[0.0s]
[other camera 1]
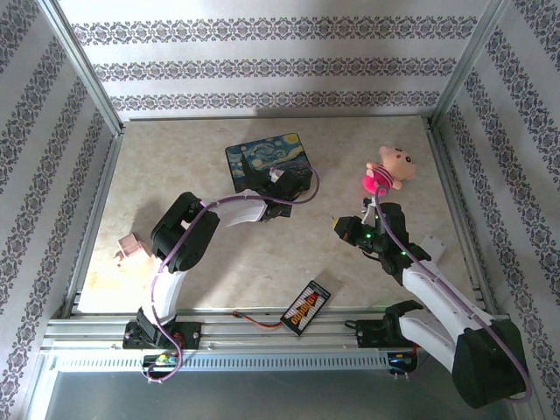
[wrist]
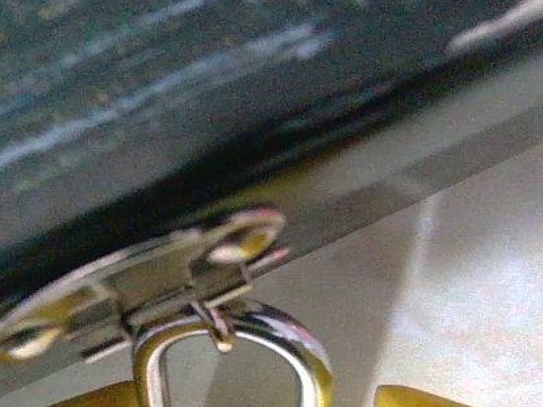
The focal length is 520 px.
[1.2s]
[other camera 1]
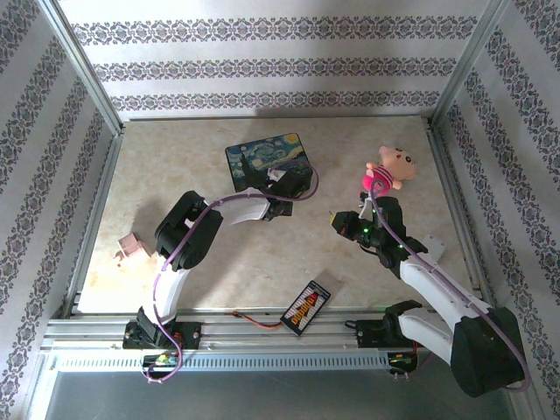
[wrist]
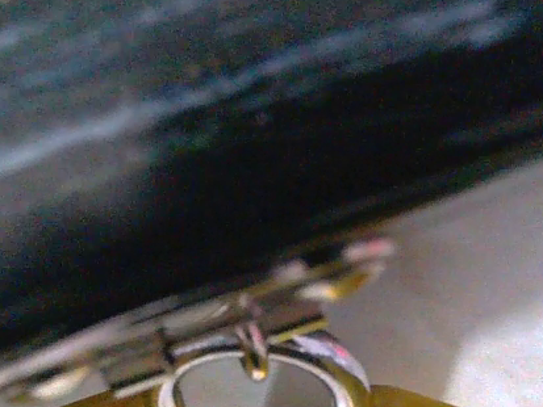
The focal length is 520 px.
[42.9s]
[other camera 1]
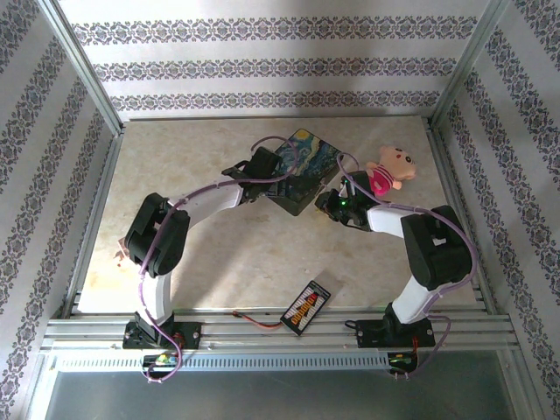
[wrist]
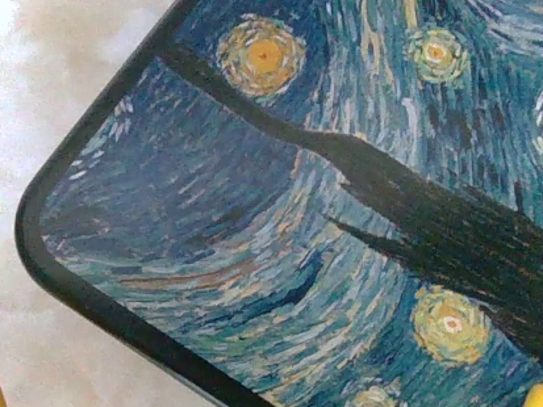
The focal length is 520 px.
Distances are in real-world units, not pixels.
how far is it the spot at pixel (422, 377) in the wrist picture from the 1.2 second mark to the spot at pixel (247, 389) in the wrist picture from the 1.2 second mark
Around 34 mm
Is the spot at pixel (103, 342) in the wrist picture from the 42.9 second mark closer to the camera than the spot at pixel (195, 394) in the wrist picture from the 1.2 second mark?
No
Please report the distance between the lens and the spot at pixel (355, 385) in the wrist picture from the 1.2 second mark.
Around 74 mm
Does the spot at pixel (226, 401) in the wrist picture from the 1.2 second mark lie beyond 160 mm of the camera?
No
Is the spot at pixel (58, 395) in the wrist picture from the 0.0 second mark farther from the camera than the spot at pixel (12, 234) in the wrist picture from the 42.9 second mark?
No
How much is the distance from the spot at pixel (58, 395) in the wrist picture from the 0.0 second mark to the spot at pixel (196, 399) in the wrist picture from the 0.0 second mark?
Around 30 mm
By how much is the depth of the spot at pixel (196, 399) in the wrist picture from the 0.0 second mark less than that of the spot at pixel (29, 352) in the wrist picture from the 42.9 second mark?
55 mm
